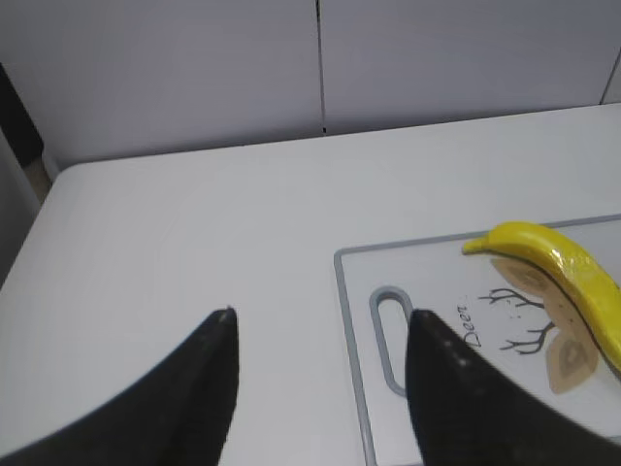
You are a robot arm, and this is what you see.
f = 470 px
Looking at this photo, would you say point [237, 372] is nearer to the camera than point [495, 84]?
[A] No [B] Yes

B

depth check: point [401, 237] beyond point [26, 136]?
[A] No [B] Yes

A

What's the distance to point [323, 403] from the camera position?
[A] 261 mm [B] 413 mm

B

